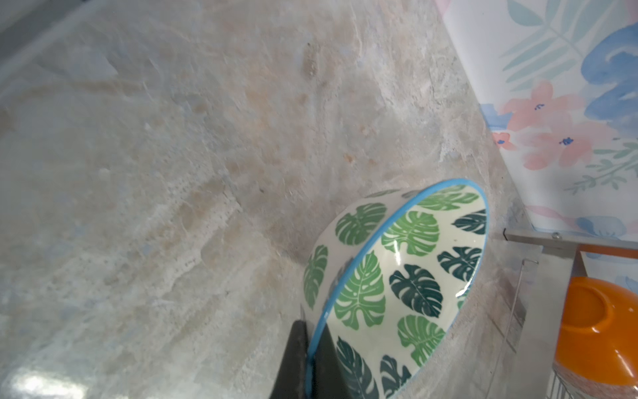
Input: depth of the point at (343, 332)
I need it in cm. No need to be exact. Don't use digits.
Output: fourteen centimetres
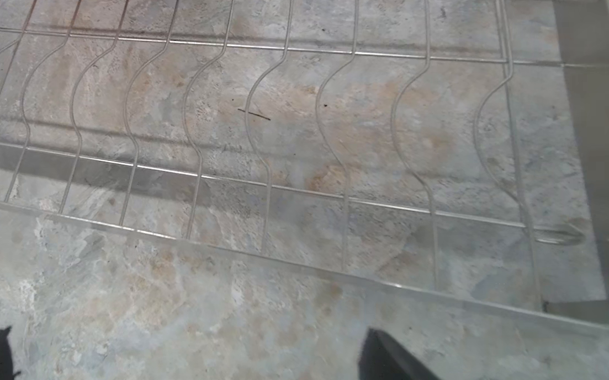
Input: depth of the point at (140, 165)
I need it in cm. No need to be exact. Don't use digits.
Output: twenty-three centimetres
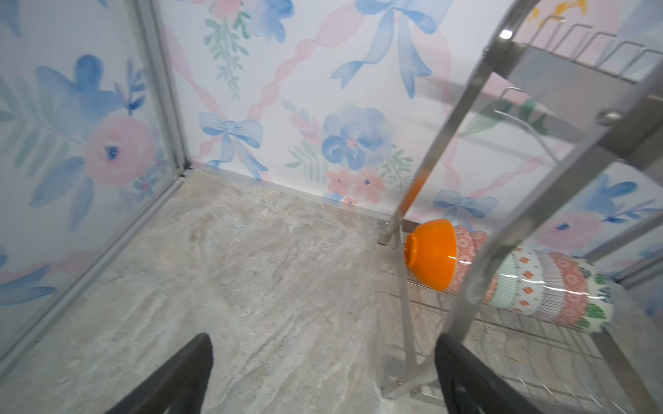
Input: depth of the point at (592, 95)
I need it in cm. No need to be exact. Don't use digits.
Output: fifteen centimetres
